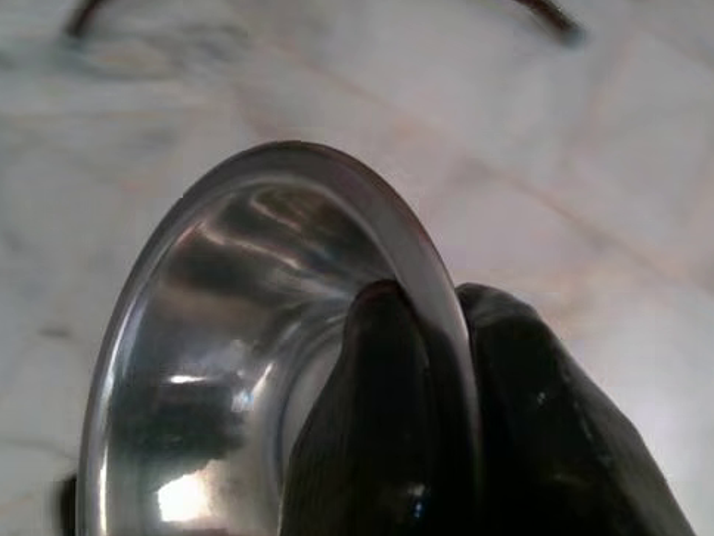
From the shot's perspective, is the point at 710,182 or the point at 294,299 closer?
the point at 294,299

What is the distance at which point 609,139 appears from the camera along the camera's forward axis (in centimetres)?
75.1

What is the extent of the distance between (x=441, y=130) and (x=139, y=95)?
0.405 metres

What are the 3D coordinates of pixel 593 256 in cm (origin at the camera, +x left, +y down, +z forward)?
(-28.4, -1.4, 70.4)

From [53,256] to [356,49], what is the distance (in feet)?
1.567

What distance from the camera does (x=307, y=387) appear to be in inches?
6.48

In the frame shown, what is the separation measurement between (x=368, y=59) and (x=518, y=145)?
0.229 m

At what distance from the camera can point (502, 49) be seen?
2.563 ft

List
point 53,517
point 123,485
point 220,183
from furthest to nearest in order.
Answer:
point 53,517
point 123,485
point 220,183

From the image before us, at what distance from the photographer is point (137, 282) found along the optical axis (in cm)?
15.5

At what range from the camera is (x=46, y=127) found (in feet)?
2.606

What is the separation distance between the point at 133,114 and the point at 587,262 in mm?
612

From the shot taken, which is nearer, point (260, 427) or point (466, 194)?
point (260, 427)

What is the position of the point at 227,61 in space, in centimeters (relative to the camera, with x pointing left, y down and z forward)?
(17.3, -27.7, 79.4)

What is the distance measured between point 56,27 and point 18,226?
28.1 centimetres

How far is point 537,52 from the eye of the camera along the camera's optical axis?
2.552 ft

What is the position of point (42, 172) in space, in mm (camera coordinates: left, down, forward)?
(415, -127, 786)

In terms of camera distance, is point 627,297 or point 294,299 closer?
point 294,299

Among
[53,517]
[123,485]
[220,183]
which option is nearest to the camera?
[220,183]

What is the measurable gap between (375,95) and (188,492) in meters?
0.682

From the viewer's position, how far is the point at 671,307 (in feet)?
2.218

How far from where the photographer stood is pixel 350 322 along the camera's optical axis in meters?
0.082

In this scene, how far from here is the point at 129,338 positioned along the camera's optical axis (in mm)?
158
